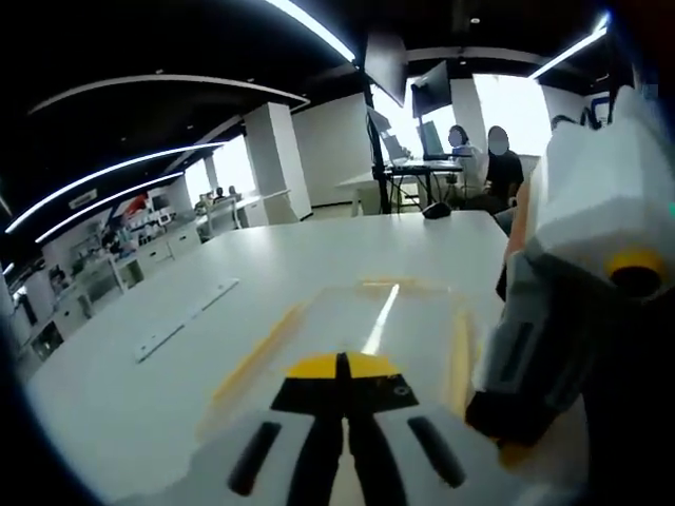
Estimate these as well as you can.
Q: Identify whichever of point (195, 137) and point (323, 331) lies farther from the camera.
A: point (195, 137)
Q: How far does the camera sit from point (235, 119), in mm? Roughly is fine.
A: 4444 millimetres
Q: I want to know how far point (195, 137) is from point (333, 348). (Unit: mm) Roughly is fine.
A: 6373 millimetres
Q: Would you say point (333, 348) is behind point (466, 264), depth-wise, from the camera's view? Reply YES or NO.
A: NO
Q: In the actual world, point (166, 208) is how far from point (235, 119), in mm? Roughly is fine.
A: 2875 millimetres
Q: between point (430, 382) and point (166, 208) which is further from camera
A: point (166, 208)
